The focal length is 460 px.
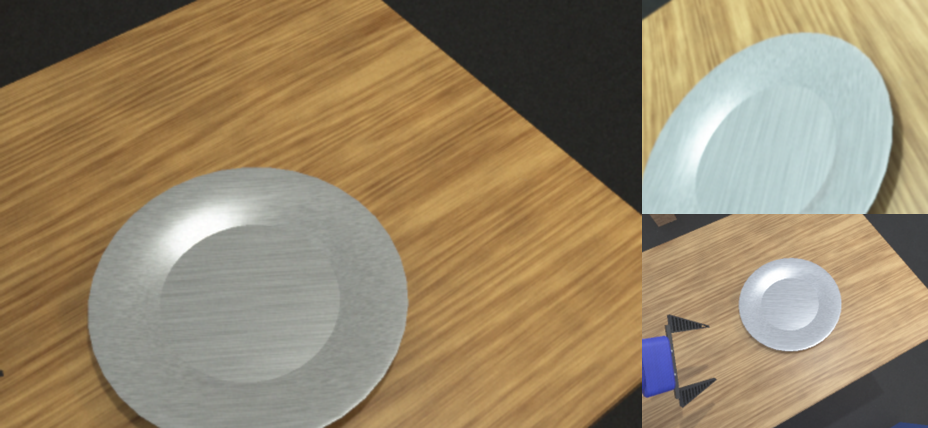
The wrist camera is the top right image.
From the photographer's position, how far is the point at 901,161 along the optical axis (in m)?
0.326

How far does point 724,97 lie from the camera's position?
1.486 ft

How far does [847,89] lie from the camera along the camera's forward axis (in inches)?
14.72

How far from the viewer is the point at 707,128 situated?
44.7 centimetres

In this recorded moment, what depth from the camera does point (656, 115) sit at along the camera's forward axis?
510 millimetres
